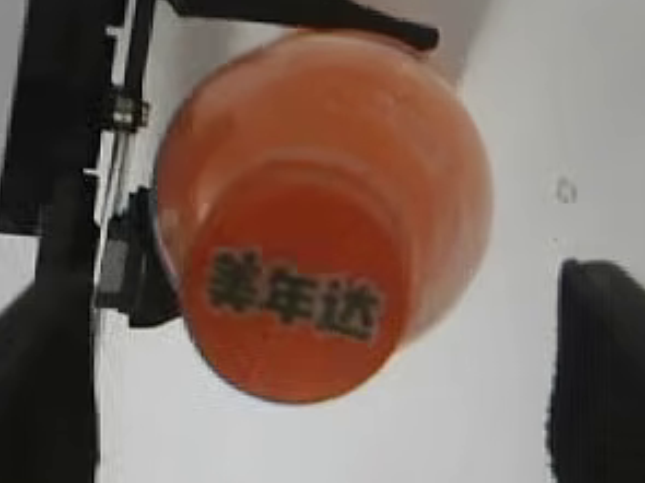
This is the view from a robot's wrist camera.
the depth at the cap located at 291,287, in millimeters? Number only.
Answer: 124
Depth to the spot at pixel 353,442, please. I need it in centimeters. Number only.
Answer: 38.7
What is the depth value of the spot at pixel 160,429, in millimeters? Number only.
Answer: 391
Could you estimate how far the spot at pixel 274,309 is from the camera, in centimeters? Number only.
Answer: 12.4
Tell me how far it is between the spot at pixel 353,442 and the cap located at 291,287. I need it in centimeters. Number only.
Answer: 27.1
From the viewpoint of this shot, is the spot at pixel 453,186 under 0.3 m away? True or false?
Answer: true
